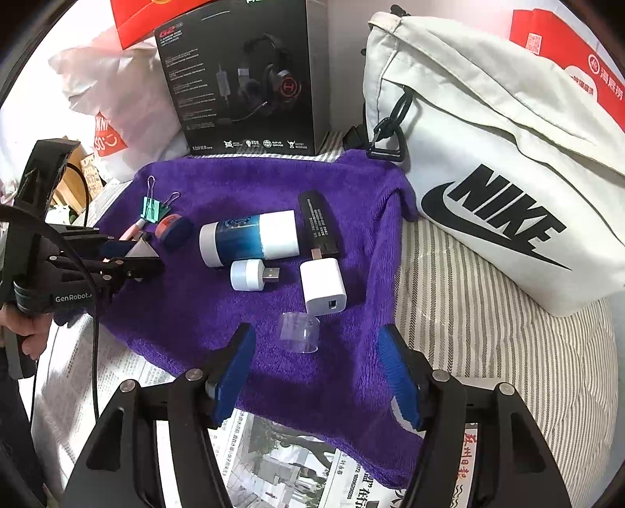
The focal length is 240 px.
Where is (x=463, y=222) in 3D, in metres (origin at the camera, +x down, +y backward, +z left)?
(-0.037, -0.170, -0.121)

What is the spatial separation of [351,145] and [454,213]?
0.181 metres

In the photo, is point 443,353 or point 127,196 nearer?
point 443,353

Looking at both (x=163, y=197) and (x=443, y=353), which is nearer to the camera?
(x=443, y=353)

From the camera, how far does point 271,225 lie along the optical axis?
0.549 ft

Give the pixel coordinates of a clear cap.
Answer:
[299,332]

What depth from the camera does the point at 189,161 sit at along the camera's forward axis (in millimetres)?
244

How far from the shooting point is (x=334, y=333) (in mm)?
156

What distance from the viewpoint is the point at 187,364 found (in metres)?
0.118

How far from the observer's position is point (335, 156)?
0.949 ft

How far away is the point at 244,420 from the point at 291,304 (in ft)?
0.292

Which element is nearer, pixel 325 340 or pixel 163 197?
pixel 325 340

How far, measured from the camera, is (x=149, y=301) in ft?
0.572

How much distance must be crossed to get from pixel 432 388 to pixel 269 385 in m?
0.105

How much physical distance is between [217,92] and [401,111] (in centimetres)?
23.2

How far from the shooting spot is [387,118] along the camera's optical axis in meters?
0.152

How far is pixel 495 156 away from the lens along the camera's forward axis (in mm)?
119

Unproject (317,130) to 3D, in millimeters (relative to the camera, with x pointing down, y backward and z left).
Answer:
(-176, -276, 0)
